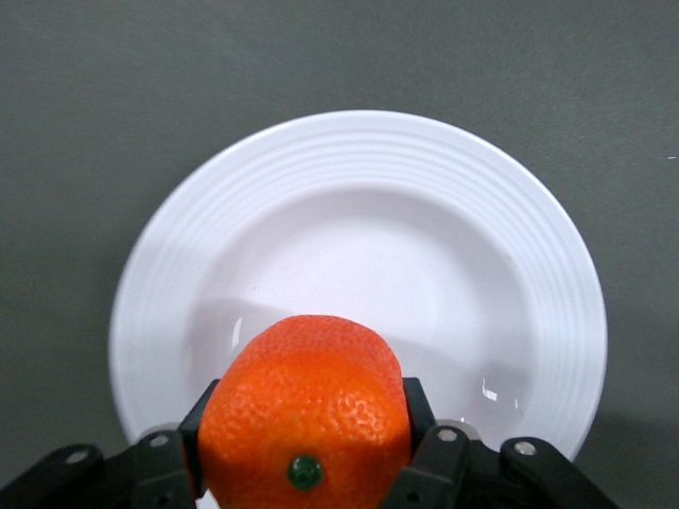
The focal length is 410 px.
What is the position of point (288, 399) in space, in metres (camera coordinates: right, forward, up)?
(-0.015, 0.110, -0.038)

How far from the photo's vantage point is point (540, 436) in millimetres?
197

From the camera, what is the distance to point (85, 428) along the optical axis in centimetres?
22.3

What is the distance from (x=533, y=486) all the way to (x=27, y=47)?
260 millimetres

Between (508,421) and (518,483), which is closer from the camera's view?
(518,483)

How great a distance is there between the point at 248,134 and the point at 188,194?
0.163 feet

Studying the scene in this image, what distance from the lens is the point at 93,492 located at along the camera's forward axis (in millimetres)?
101

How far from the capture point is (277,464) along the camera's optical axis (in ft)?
0.353

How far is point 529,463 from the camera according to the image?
3.91 inches

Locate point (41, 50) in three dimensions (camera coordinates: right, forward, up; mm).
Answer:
(-140, 190, 97)

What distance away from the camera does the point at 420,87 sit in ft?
0.646

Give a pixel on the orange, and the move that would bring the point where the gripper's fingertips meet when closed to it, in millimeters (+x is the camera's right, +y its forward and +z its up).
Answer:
(306, 414), offset (1, -55, 21)

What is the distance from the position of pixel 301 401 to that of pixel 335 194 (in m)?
0.095

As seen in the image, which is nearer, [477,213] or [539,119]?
[477,213]

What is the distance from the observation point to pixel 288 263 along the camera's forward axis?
0.198 metres

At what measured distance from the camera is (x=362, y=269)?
0.660ft

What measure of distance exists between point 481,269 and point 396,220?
46mm

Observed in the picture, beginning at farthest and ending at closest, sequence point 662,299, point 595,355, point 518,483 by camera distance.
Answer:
point 662,299 → point 595,355 → point 518,483

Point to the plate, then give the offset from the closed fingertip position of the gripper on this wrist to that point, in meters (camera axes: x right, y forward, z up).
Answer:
(361, 143), offset (0.018, 0.005, 0.110)
